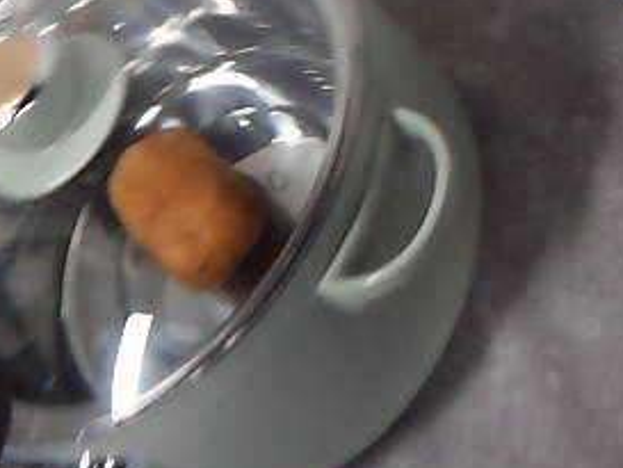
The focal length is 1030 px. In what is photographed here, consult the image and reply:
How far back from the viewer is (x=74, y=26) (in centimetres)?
49.3

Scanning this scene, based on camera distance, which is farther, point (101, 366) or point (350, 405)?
point (101, 366)

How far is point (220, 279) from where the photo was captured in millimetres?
452

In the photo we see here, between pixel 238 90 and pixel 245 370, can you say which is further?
pixel 238 90

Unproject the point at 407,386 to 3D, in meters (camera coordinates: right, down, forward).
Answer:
(0.039, 0.062, 0.425)

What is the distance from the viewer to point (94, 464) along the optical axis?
1.267 feet

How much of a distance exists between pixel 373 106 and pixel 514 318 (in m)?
0.132

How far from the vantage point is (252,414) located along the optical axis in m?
0.379

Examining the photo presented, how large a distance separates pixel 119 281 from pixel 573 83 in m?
0.243

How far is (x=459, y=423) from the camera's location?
445 millimetres

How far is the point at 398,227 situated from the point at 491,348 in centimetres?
10.6

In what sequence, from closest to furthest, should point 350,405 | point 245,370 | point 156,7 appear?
point 245,370, point 350,405, point 156,7

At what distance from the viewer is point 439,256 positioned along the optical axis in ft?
1.293

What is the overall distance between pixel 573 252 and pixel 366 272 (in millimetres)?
126

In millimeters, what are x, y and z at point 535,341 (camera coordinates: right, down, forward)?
(95, 46, 441)

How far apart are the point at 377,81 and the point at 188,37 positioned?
0.153 meters

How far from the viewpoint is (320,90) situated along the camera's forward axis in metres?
0.490

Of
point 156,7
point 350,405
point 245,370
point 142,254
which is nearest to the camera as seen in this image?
point 245,370

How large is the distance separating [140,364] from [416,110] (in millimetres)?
188

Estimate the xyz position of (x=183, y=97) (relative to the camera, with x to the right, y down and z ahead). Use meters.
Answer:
(-0.065, -0.069, 0.521)

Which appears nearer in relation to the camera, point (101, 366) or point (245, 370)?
point (245, 370)

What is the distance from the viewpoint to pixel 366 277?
35.2 centimetres

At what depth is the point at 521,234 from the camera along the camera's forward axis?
0.464 meters
